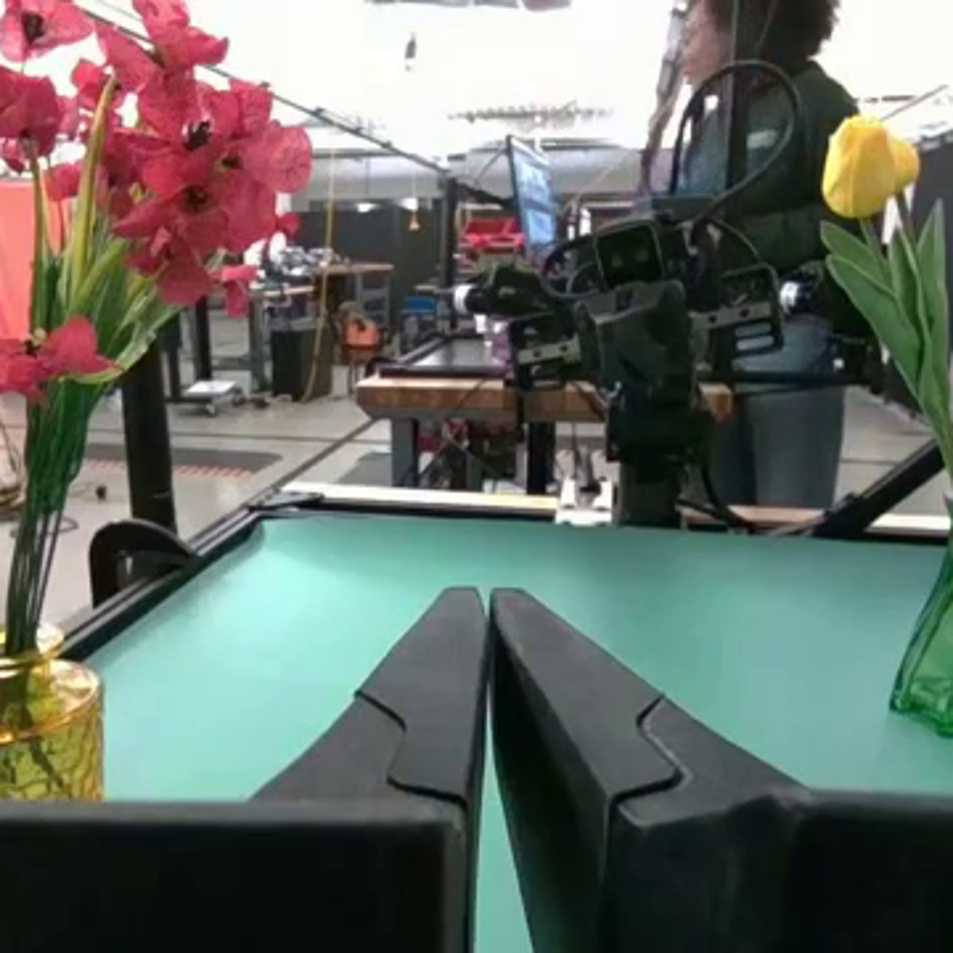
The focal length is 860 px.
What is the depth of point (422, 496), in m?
0.891
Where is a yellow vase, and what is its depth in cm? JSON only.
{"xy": [11, 724], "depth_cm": 35.2}
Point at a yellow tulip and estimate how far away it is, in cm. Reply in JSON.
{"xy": [869, 157], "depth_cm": 42.2}
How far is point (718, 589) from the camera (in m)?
0.657
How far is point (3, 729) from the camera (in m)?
0.349
